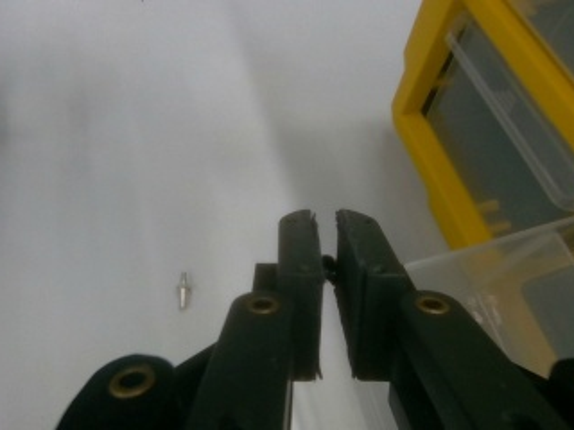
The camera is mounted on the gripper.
quick q: the drawer near 537,269 under 16 inches from the cam? (Y/N) -> Y.
What depth does the camera see pixel 347,366 at (inches)? -> Depth: 8.6 inches.
Depth to pixel 375,294, please. I need it in inches. -> It's 3.0 inches away.
Give me the depth of pixel 189,305. I need it in inches. -> Approximately 9.1 inches.
Do you think pixel 424,242 or pixel 433,294 is closer to the camera? -> Pixel 433,294, by the look of it.
What is the true 3D distance from pixel 560,54 to the drawer near 537,269 (inches)? -> Around 3.6 inches.
